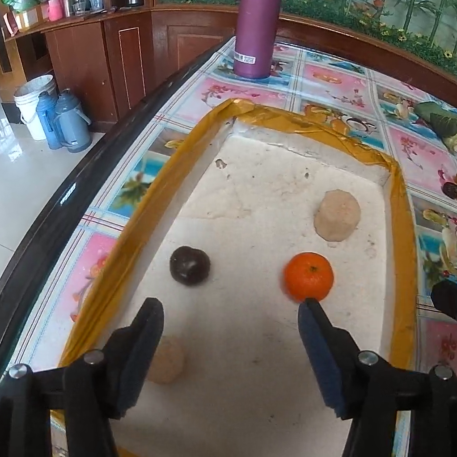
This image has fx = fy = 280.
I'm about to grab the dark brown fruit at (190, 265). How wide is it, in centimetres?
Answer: 2.6
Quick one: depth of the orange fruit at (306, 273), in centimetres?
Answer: 16.9
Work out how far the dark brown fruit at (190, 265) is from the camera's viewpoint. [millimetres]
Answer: 173
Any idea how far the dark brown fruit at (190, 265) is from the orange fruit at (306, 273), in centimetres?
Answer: 7.5
